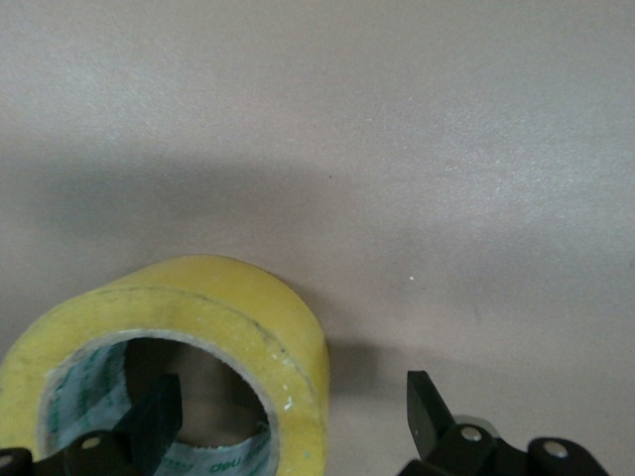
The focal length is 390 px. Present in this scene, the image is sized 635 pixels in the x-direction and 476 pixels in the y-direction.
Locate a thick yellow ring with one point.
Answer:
[229, 317]

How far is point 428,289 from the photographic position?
154 mm

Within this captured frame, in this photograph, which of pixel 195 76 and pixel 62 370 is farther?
pixel 195 76

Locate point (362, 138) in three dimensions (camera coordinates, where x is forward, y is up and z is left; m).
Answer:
(0.147, 0.039, -0.016)

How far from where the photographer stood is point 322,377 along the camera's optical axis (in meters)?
0.14

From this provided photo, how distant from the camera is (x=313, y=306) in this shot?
0.16 m

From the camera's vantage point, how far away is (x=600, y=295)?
0.15m

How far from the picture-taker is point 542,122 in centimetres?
14.3

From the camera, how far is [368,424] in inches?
6.45

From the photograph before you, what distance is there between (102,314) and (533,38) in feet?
0.57

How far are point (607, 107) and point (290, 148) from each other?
0.12 meters

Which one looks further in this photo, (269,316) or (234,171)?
(234,171)

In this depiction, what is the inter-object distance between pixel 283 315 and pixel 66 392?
3.08 inches

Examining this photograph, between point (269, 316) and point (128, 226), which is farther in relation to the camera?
point (128, 226)

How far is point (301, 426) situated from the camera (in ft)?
0.39

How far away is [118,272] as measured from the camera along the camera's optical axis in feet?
0.53

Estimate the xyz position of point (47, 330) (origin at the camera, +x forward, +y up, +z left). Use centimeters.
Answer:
(11.6, -2.8, 8.3)

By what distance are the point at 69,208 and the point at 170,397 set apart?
0.290ft
